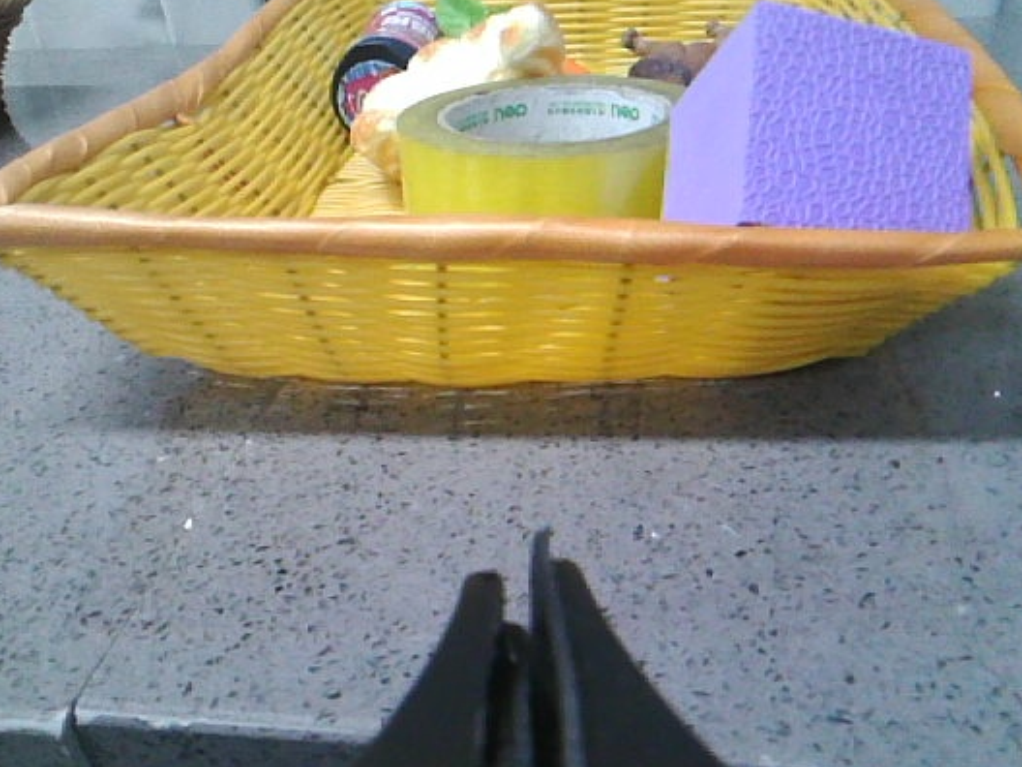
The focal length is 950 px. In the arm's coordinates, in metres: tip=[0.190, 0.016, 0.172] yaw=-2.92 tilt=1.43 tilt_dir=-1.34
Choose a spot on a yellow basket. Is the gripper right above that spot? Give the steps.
Yellow basket: pixel (312, 281)
Where the gripper would land: below the image
Gap right in the image ≈ -0.056 m
Gap up in the image ≈ 0.145 m
Image right, in the arm's axes = (cos(yaw), sin(yaw)) = (cos(-2.92), sin(-2.92)) = (-0.976, -0.220)
Image up, in the arm's axes = (-sin(yaw), cos(yaw)) = (0.220, -0.976)
Move = gap right × image right + gap up × image up = -0.056 × (-0.976, -0.220) + 0.145 × (0.220, -0.976) = (0.087, -0.129) m
Target = tip + move = (0.190, 0.016) + (0.087, -0.129) = (0.277, -0.113) m
Length of the move = √(0.087² + (-0.129)²) = 0.156 m
Lined up (within 0.02 m)? 0.156 ≥ 0.02, so no
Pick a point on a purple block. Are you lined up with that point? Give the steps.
Purple block: pixel (819, 121)
Where the gripper would land: below the image
Gap right in the image ≈ 0.076 m
Gap up in the image ≈ 0.152 m
Image right, in the arm's axes = (cos(yaw), sin(yaw)) = (cos(-2.92), sin(-2.92)) = (-0.976, -0.220)
Image up, in the arm's axes = (-sin(yaw), cos(yaw)) = (0.220, -0.976)
Move = gap right × image right + gap up × image up = 0.076 × (-0.976, -0.220) + 0.152 × (0.220, -0.976) = (-0.041, -0.165) m
Target = tip + move = (0.190, 0.016) + (-0.041, -0.165) = (0.149, -0.149) m
Length of the move = √((-0.041)² + (-0.165)²) = 0.170 m
Lined up (within 0.02 m)? 0.170 ≥ 0.02, so no
